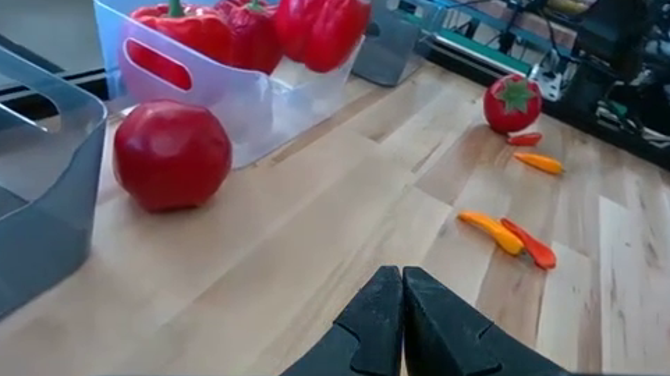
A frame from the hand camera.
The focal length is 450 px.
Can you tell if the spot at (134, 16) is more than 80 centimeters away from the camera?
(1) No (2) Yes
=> 1
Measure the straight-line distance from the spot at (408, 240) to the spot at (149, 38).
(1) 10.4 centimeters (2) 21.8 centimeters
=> 2
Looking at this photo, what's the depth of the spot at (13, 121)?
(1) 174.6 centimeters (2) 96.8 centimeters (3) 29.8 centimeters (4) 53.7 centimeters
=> 3
